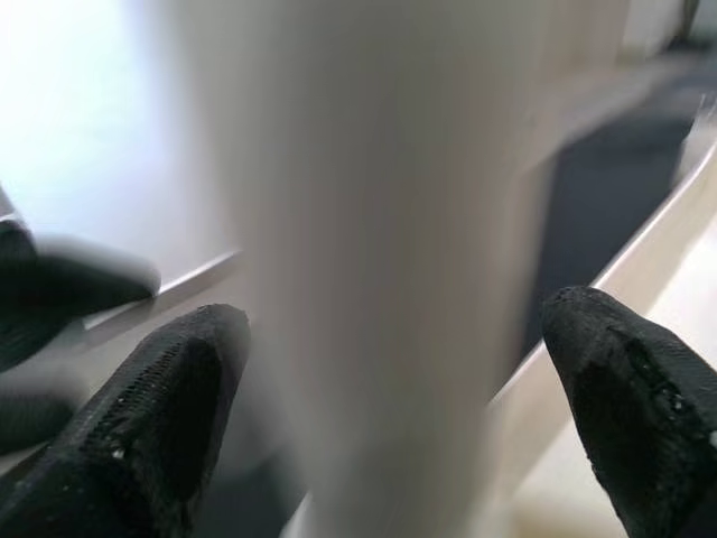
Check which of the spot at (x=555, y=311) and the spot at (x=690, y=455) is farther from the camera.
spot at (x=555, y=311)

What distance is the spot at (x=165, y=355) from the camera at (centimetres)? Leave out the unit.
7.0

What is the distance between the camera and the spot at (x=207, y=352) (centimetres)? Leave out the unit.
7.5

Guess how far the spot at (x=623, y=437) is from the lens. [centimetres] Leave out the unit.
6.9

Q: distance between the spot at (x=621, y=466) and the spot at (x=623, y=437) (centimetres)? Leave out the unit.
0.5

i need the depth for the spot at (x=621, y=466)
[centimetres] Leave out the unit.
6.9

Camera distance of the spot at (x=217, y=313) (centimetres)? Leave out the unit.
7.9

